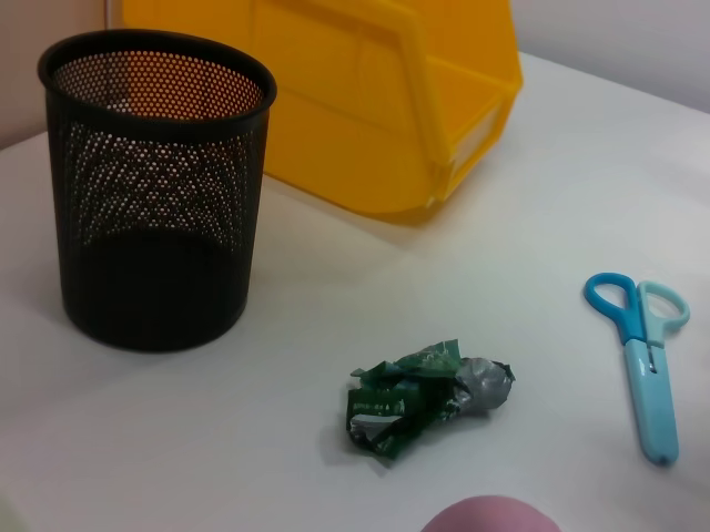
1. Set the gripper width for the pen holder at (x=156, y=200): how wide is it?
approximately 75 millimeters
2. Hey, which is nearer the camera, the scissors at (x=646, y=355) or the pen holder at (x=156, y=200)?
the pen holder
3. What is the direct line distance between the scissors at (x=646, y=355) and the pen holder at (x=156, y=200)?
approximately 234 millimeters
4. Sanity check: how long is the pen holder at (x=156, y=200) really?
approximately 130 millimeters
